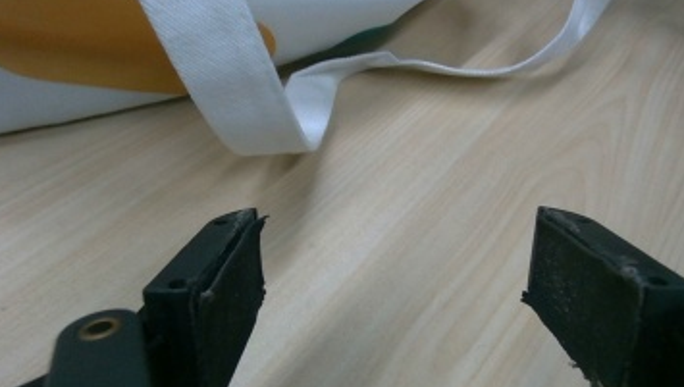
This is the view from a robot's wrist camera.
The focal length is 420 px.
sensor-to-point at (455, 12) distance ... 28.3 centimetres
distance from camera to the point at (424, 178) ... 18.8 centimetres
camera depth of the point at (553, 255) ... 8.6 centimetres
the point at (26, 205) z-depth ... 15.8 centimetres
viewer distance to the point at (486, 353) ... 14.2 centimetres
depth at the point at (413, 233) ... 16.9 centimetres
the point at (555, 374) depth value ... 13.9 centimetres
